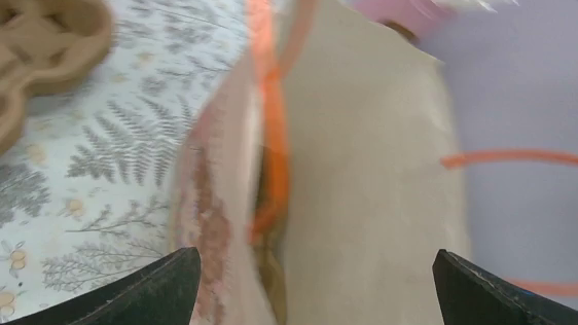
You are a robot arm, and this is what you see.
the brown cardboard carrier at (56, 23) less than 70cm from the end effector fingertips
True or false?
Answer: True.
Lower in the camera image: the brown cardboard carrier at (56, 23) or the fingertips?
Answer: The fingertips.
